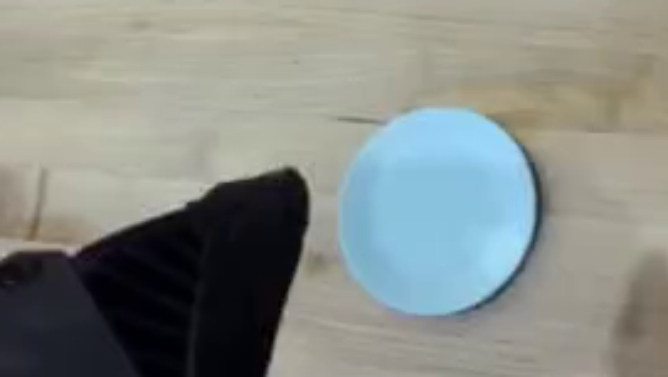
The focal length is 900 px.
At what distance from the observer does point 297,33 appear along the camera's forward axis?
1.845ft

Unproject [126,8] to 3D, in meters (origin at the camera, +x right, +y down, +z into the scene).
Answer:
(-0.133, -0.119, 0.623)

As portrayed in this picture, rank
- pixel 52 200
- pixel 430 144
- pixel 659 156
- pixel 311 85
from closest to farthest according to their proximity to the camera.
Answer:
pixel 659 156
pixel 430 144
pixel 311 85
pixel 52 200

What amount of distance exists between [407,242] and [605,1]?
0.173 meters

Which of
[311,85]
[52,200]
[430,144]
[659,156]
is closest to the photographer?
[659,156]

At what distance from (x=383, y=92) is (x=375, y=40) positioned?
0.109ft

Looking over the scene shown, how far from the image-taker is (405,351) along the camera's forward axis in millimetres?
492

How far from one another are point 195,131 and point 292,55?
7.6 centimetres

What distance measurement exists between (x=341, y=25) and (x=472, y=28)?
83mm

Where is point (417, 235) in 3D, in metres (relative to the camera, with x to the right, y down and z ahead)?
(0.046, 0.026, 0.495)

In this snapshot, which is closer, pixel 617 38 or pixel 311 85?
pixel 617 38

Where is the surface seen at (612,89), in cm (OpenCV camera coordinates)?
(14.9, -5.3, 46.8)

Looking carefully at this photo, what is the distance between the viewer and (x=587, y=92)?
0.473 m

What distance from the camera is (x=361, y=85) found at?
21.11 inches

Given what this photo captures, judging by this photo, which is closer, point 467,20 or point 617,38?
point 617,38

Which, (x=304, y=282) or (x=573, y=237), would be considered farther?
(x=304, y=282)

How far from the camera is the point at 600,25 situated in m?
0.477

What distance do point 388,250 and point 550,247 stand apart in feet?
0.295

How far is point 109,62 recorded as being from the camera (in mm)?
619

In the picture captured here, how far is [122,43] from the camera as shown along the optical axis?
618 millimetres

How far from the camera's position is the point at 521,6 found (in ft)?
1.643

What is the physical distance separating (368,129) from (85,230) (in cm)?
19.4

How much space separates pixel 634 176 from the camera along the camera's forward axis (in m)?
0.454
